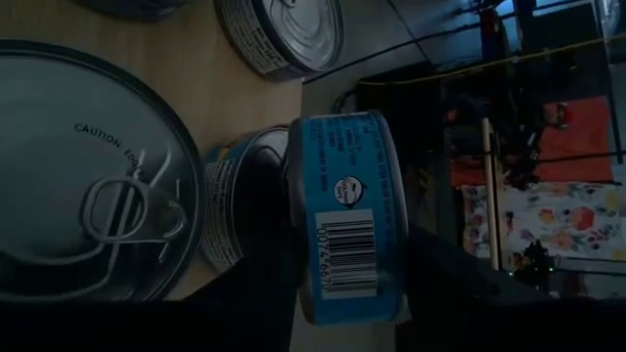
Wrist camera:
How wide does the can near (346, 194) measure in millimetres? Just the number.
34
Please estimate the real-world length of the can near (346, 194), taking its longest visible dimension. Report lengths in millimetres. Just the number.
69
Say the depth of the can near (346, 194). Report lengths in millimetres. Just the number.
95
